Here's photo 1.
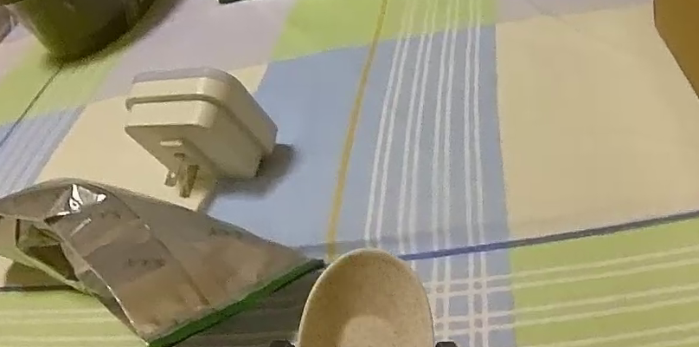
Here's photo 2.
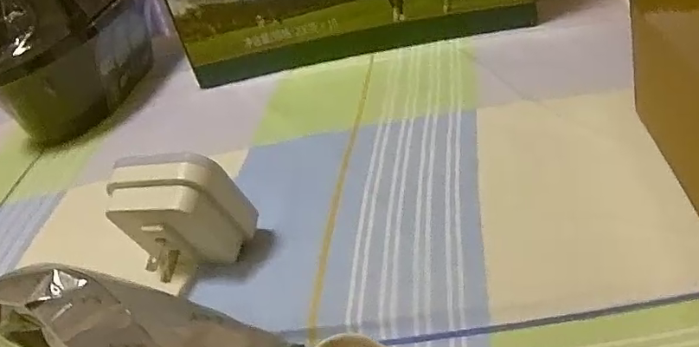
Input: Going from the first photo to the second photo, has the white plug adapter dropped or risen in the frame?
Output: dropped
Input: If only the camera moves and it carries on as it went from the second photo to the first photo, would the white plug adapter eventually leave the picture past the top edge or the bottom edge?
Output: the top edge
